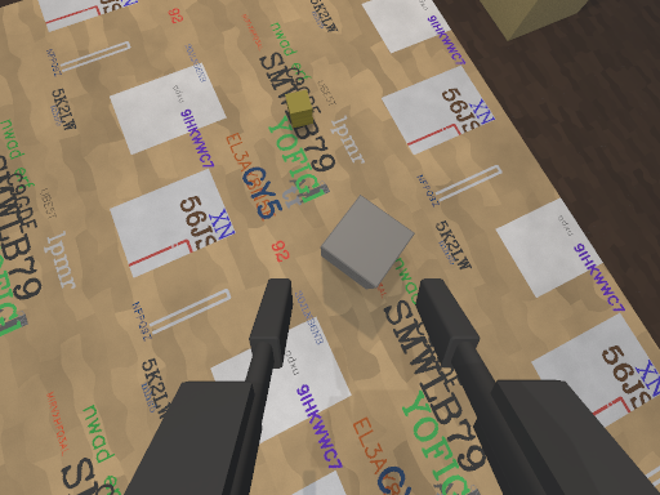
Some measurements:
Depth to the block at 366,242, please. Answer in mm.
Approximately 183 millimeters.
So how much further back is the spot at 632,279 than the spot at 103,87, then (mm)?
Approximately 807 millimeters.
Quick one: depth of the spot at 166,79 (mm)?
Approximately 258 millimeters.
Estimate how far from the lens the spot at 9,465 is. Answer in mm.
Approximately 196 millimeters.
